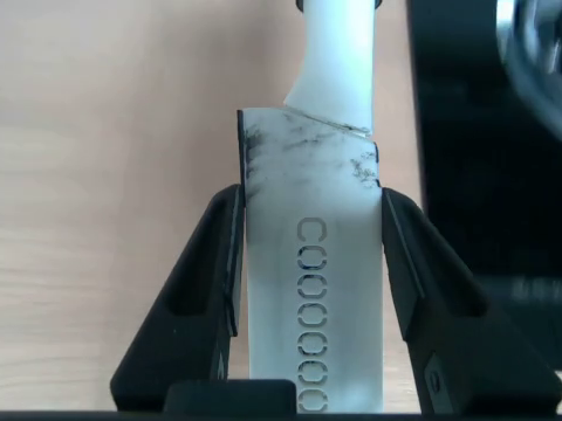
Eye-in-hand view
- Which is nearer to the camera, would you say: the knife at column 313, row 234 or the surface at column 21, row 326?
(1) the surface at column 21, row 326
(2) the knife at column 313, row 234
- (2) the knife at column 313, row 234
- the camera and the surface at column 399, row 361 more than 60 cm apart?
(1) No
(2) Yes
- (1) No
- The surface at column 396, row 67 — depth?
(1) 52 cm
(2) 31 cm
- (2) 31 cm
- I need the actual distance from the knife at column 313, row 234 to the surface at column 80, row 200, not the on-screen one.
(1) 21 cm
(2) 6 cm
(3) 11 cm
- (1) 21 cm
